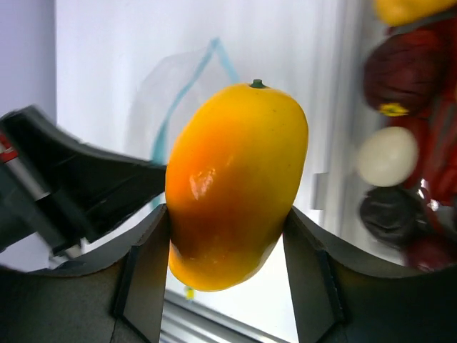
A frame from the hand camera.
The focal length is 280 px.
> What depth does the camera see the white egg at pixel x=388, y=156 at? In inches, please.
Roughly 9.5 inches from the viewpoint.
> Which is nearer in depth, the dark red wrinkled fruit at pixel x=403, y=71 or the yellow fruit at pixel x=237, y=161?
I'd say the yellow fruit.
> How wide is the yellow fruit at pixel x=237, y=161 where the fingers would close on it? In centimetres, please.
Maybe 5.7 centimetres.
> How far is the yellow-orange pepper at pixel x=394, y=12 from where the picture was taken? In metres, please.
Looks like 0.227 metres.
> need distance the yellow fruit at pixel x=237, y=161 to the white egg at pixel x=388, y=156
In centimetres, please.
19.1 centimetres or so.
